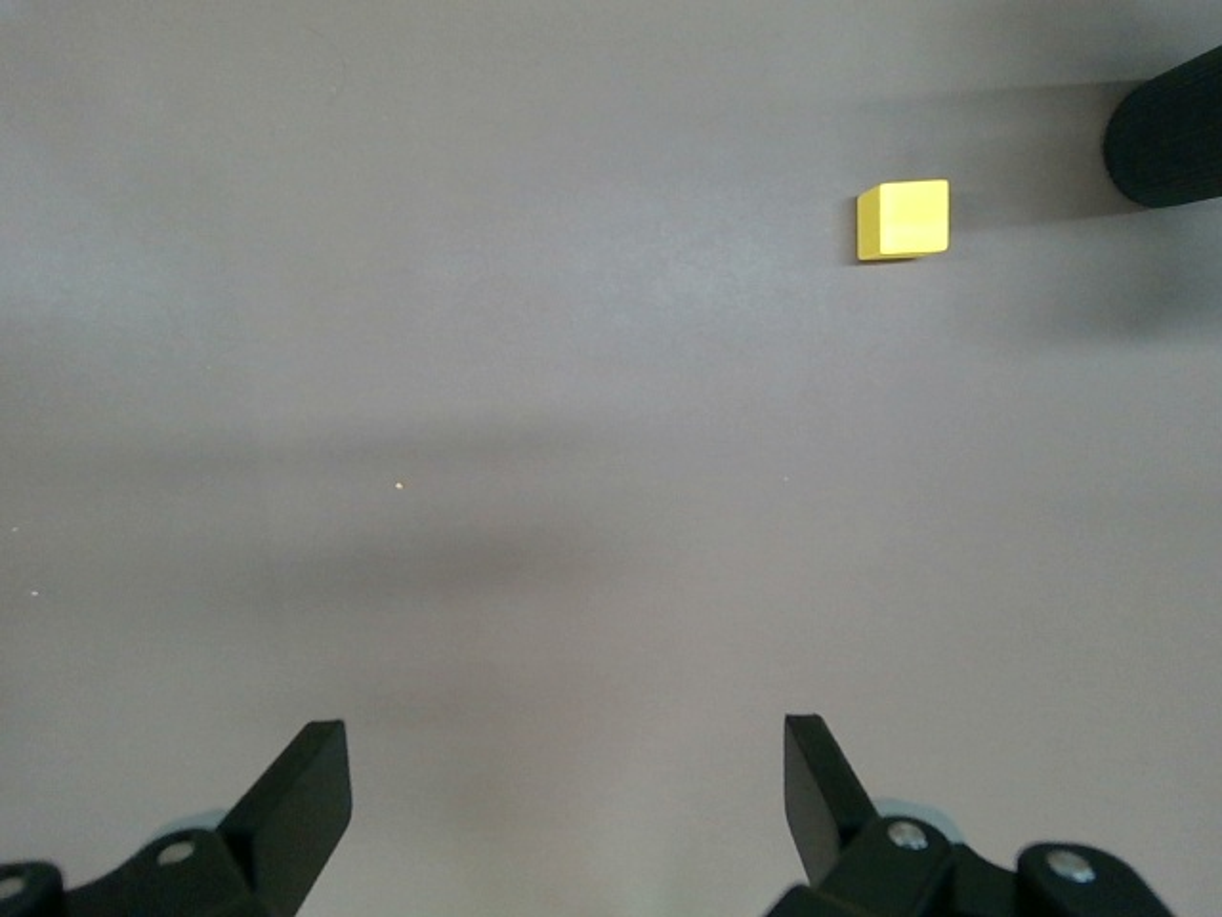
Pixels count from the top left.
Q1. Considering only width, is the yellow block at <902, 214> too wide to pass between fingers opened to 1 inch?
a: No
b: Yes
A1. b

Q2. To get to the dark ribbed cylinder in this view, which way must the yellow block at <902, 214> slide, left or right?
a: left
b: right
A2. b

